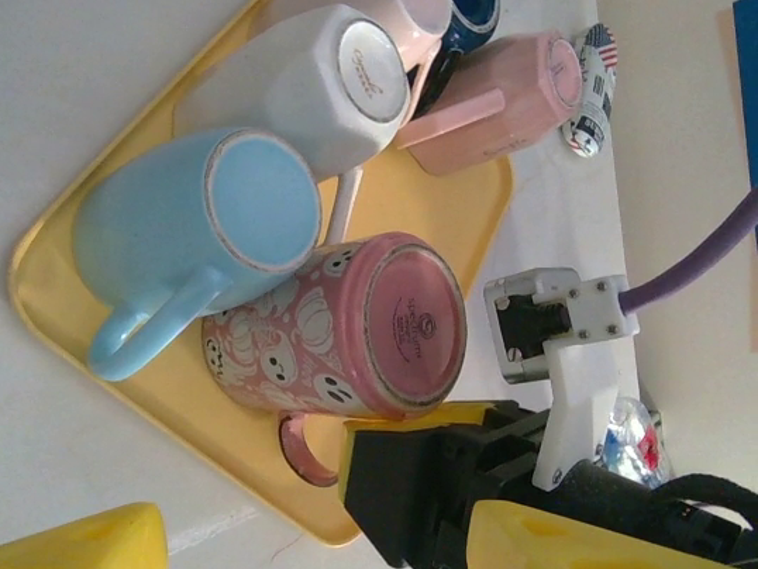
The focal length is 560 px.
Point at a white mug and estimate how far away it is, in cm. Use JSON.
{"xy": [321, 71], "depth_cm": 23.1}
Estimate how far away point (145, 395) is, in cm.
28.5
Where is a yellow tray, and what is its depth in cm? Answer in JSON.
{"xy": [462, 226], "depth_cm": 47.5}
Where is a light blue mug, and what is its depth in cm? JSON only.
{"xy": [195, 226], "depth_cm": 20.3}
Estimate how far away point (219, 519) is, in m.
0.312
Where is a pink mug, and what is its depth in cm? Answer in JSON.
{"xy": [336, 338], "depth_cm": 21.6}
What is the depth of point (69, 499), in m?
0.261
